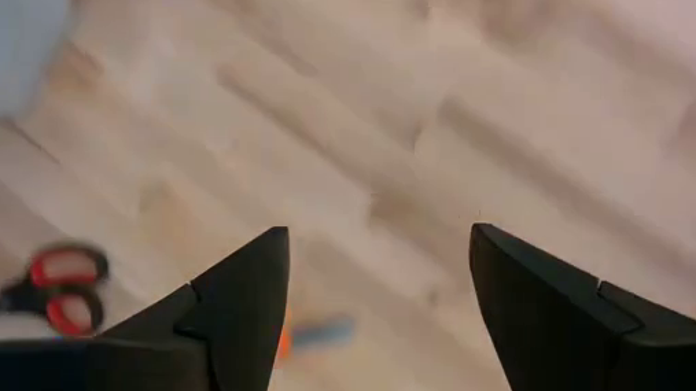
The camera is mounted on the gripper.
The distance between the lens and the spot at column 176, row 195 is three hundred fifty-three millimetres.
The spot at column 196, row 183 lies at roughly three hundred forty-nine millimetres from the camera.
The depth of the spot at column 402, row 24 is three hundred twelve millimetres.
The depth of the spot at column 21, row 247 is three hundred eighty-three millimetres.
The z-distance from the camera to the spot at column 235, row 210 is three hundred forty-five millimetres.
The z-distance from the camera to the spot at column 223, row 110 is three hundred forty-one millimetres.
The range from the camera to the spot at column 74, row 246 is three hundred seventy millimetres.
